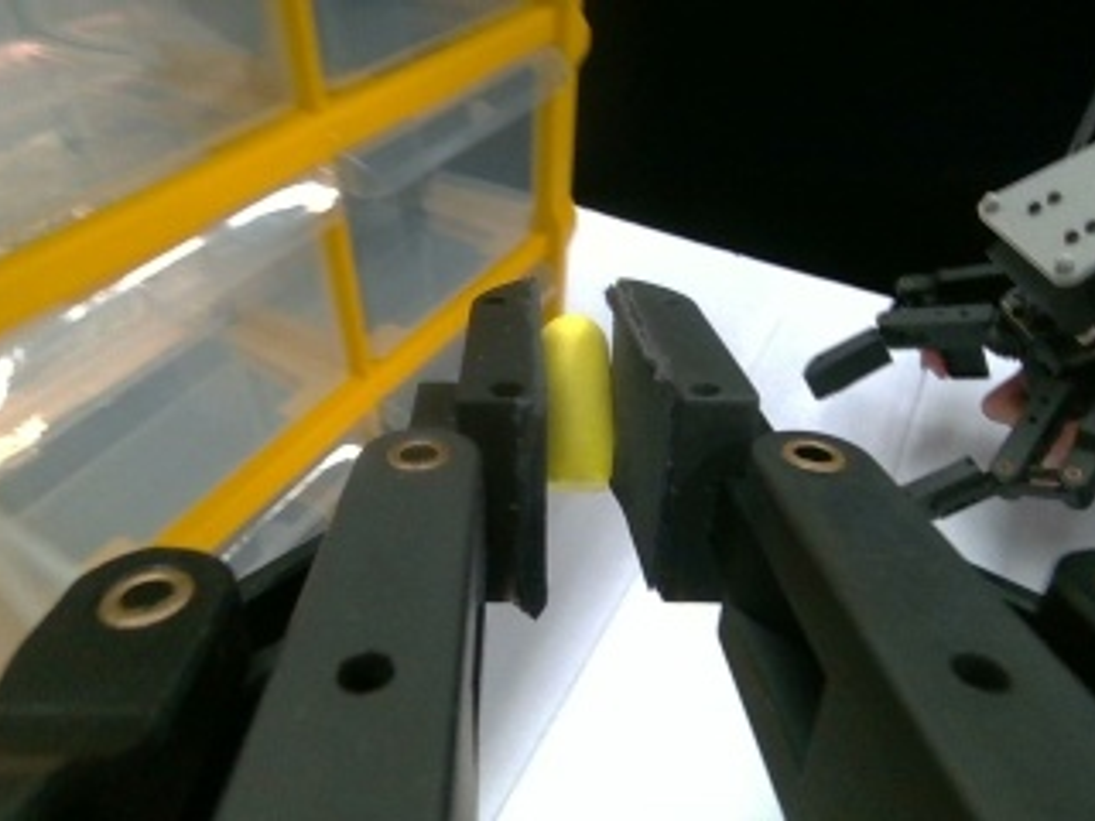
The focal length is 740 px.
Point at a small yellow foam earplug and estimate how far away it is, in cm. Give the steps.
Location: (576, 350)
Edges: (576, 315), (581, 486)
Size in the image = √((581 - 576)² + (486 - 315)²) = 171 px
Physical size ≈ 2.6 cm
Depth = focal length × physical size / size in the image = 740 × 2.6 / 171 = 11.3 cm
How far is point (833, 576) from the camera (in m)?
0.06
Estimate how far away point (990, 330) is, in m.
0.33
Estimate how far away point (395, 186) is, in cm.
22.4
